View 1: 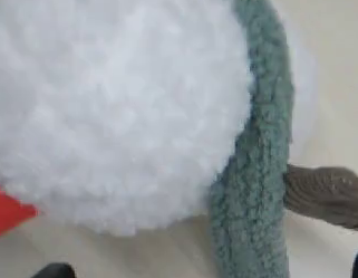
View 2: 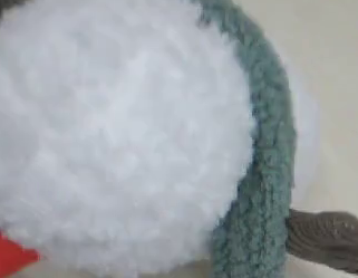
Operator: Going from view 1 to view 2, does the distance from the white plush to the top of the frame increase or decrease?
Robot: Increase
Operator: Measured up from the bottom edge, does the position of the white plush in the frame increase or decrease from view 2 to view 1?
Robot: Increase
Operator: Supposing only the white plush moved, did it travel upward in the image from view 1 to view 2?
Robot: No
